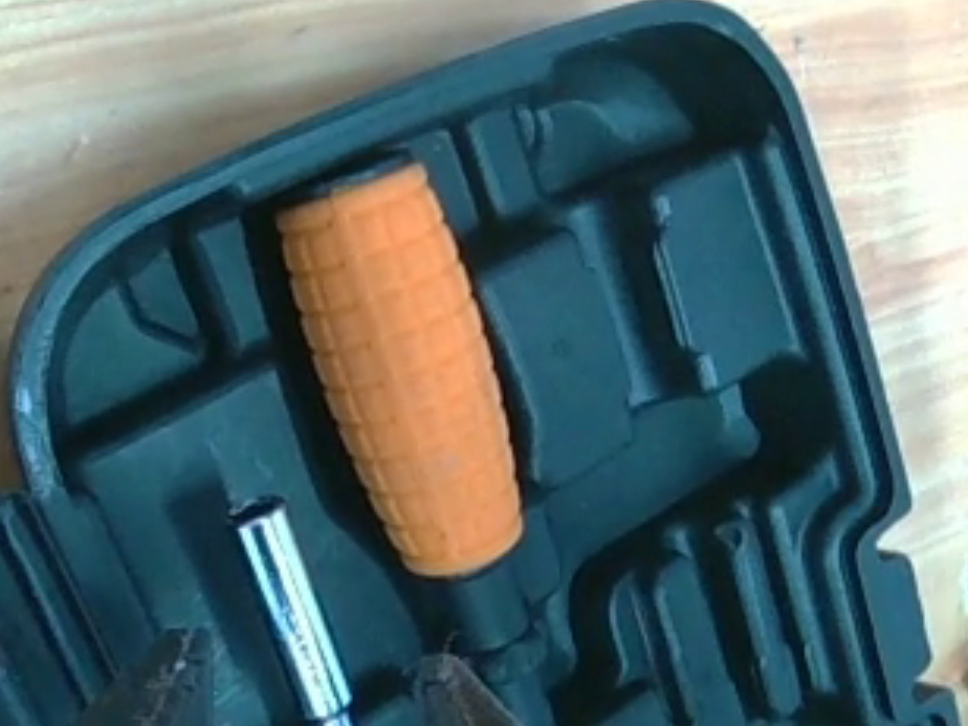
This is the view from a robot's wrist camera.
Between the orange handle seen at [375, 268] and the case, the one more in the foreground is the orange handle.
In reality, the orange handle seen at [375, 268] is 2.5 centimetres wide.
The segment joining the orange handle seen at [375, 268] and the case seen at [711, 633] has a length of 10.0 centimetres.
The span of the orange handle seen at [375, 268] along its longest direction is 6.1 centimetres.
